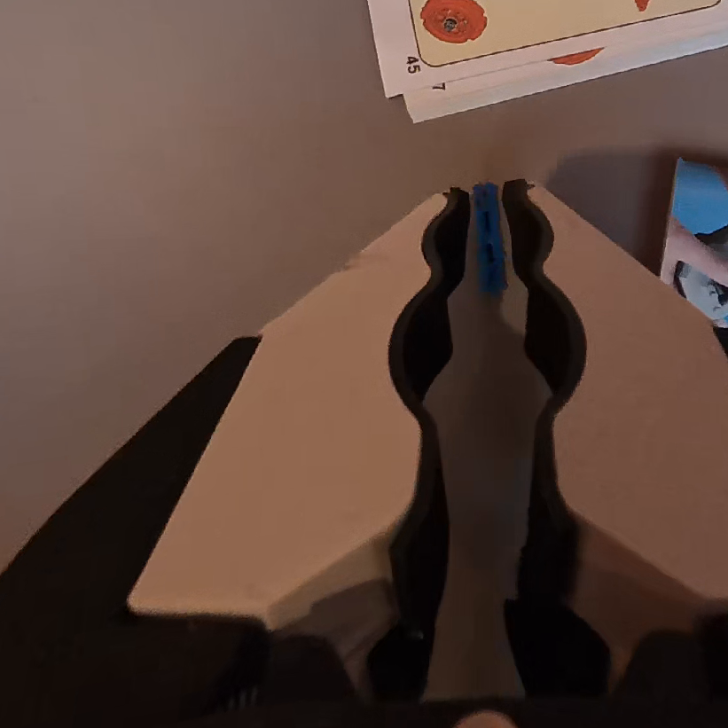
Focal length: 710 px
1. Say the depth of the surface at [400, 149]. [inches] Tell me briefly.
The distance from the camera to the surface at [400, 149] is 6.3 in.
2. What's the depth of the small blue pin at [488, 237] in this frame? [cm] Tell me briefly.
The small blue pin at [488, 237] lies at roughly 15.2 cm from the camera.
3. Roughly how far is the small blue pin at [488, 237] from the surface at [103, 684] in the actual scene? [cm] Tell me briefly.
Between the small blue pin at [488, 237] and the surface at [103, 684], the distance is 11.1 cm.
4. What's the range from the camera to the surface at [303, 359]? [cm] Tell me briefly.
The depth of the surface at [303, 359] is 9.6 cm.
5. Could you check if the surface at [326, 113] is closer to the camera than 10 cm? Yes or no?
No
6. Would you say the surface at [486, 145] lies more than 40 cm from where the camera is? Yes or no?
No
